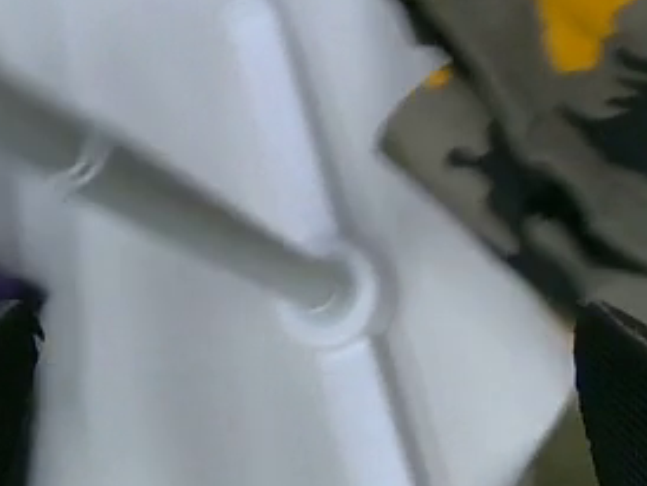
**Which of point x=600, y=20 and point x=253, y=414 is at the front, depth-wise?**
Point x=600, y=20

**Find the distance between point x=629, y=15 and the camera. Write numbers in words.**
Four hundred ten millimetres

**Depth order question: does point x=489, y=20 come after point x=586, y=333 going away from the camera?**
Yes

**Seen from the camera, which is farther off, point x=393, y=154 or point x=211, y=57?**
Point x=211, y=57

**Estimate the distance that separates point x=253, y=414 and point x=393, y=154. Write numbers in words.**
Two hundred two millimetres

